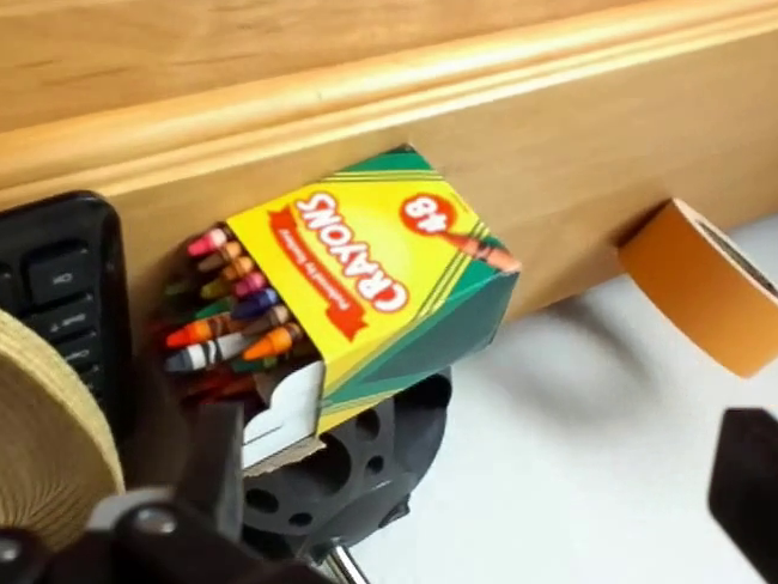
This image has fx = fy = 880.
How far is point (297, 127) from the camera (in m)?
0.322
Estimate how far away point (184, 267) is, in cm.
33.8
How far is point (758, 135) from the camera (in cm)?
58.0
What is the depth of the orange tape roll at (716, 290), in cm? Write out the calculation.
Real size ≈ 12.1 cm
Edges: (642, 220), (775, 359)
Size in the image = √((775 - 642)² + (359 - 220)²) = 192 px
Distance = focal length × real size / size in the image = 880 × 12.1 / 192 = 55.5 cm
